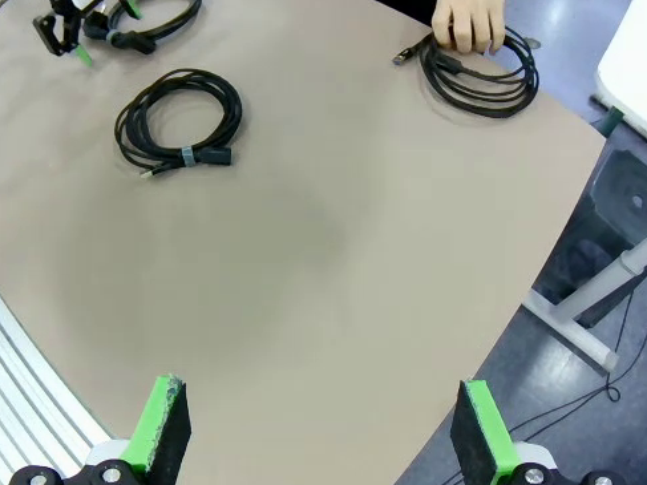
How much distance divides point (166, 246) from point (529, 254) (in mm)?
363

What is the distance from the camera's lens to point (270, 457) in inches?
15.04

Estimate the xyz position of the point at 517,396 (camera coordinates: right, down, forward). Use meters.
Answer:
(0.516, 0.404, 1.164)

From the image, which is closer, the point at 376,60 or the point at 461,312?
the point at 461,312

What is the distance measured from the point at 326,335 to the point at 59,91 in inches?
18.75

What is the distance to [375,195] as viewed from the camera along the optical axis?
483 millimetres

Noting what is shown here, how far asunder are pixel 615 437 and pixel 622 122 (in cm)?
114.8

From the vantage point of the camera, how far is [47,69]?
0.579m

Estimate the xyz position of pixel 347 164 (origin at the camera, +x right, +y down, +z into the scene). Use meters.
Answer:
(0.025, -0.082, 0.499)

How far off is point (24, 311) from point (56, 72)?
347 millimetres

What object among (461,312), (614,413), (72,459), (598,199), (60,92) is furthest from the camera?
(614,413)

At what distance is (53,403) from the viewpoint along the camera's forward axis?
21.10 inches

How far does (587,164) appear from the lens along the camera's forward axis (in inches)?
19.67

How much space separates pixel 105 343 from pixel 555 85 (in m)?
1.788

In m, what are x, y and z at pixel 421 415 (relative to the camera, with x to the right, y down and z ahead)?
(0.086, 0.149, 0.395)

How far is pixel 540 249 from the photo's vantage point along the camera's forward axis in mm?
458

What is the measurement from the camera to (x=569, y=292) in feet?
3.978

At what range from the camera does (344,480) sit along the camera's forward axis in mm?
373

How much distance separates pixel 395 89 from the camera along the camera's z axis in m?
0.540

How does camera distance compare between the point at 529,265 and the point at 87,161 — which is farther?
the point at 87,161

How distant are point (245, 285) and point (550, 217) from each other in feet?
1.056

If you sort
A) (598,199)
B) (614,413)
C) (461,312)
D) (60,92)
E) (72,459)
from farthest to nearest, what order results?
(614,413), (598,199), (60,92), (72,459), (461,312)
